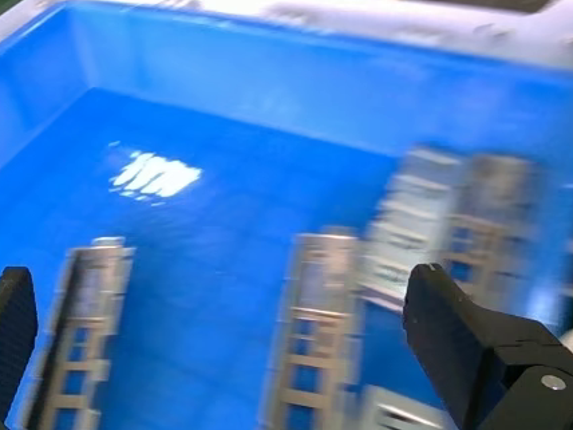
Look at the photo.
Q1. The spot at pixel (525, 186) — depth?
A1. 0.338 meters.

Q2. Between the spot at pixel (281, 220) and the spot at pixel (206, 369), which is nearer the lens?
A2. The spot at pixel (206, 369).

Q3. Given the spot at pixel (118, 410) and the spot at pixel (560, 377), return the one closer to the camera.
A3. The spot at pixel (560, 377).

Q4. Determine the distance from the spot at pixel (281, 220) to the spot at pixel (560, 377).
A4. 0.254 meters.

